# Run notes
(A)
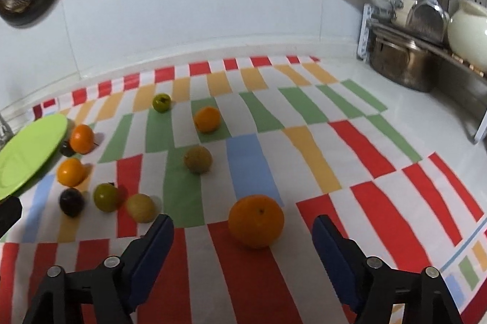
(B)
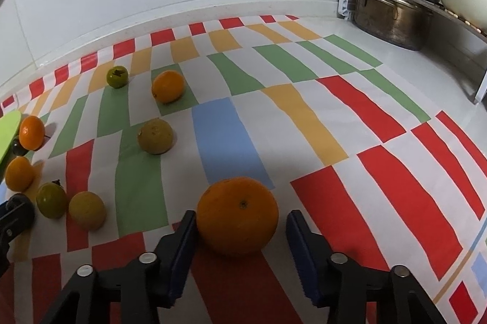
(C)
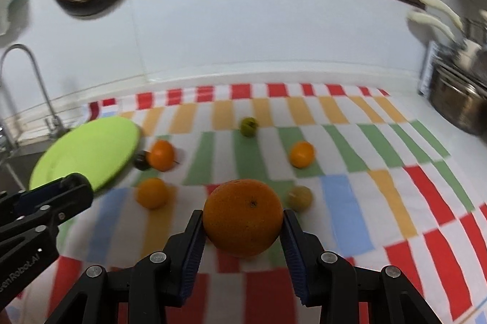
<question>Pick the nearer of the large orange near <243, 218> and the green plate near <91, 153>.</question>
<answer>The large orange</answer>
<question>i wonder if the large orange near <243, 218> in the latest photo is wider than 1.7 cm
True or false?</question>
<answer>True</answer>
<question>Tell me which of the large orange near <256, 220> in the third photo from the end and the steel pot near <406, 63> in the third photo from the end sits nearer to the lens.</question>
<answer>The large orange</answer>
